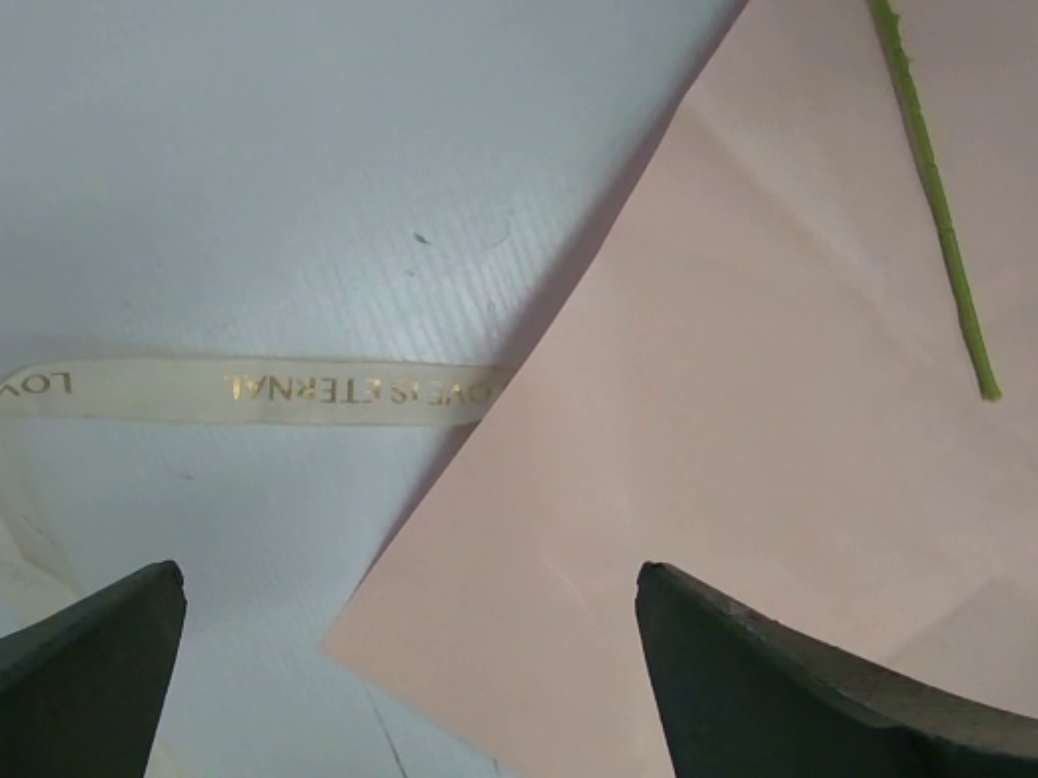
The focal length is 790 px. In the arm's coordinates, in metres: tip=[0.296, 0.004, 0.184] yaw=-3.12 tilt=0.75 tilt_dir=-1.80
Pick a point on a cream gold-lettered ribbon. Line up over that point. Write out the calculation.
Cream gold-lettered ribbon: pixel (200, 389)
Where the gripper would land: (317, 469)
Offset right in the picture ≈ -0.042 m
Offset up in the picture ≈ 0.031 m
Picture right, in the arm's axes = (cos(yaw), sin(yaw)) = (cos(-3.12), sin(-3.12)) = (-1.000, -0.022)
Picture up, in the arm's axes = (-sin(yaw), cos(yaw)) = (0.022, -1.000)
Move = offset right · picture right + offset up · picture up = -0.042 · (-1.000, -0.022) + 0.031 · (0.022, -1.000) = (0.043, -0.030) m
Target = tip + move = (0.296, 0.004) + (0.043, -0.030) = (0.339, -0.026) m
Distance to move = √(0.043² + (-0.030)²) = 0.052 m
Lined up before the move (within 0.02 m)? 0.052 ≥ 0.02, so no
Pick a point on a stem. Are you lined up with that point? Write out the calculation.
Stem: pixel (901, 74)
Where the gripper would land: (317, 469)
Offset right in the picture ≈ 0.243 m
Offset up in the picture ≈ 0.160 m
Picture right, in the arm's axes = (cos(yaw), sin(yaw)) = (cos(-3.12), sin(-3.12)) = (-1.000, -0.022)
Picture up, in the arm's axes = (-sin(yaw), cos(yaw)) = (0.022, -1.000)
Move = offset right · picture right + offset up · picture up = 0.243 · (-1.000, -0.022) + 0.160 · (0.022, -1.000) = (-0.239, -0.165) m
Target = tip + move = (0.296, 0.004) + (-0.239, -0.165) = (0.057, -0.161) m
Distance to move = √((-0.239)² + (-0.165)²) = 0.290 m
Lined up (within 0.02 m)? 0.290 ≥ 0.02, so no
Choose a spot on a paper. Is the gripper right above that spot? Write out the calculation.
Paper: pixel (745, 407)
Where the gripper would land: (317, 469)
Offset right in the picture ≈ 0.186 m
Offset up in the picture ≈ 0.022 m
Picture right, in the arm's axes = (cos(yaw), sin(yaw)) = (cos(-3.12), sin(-3.12)) = (-1.000, -0.022)
Picture up, in the arm's axes = (-sin(yaw), cos(yaw)) = (0.022, -1.000)
Move = offset right · picture right + offset up · picture up = 0.186 · (-1.000, -0.022) + 0.022 · (0.022, -1.000) = (-0.186, -0.026) m
Target = tip + move = (0.296, 0.004) + (-0.186, -0.026) = (0.110, -0.022) m
Distance to move = √((-0.186)² + (-0.026)²) = 0.188 m
Lined up (within 0.02 m)? 0.188 ≥ 0.02, so no
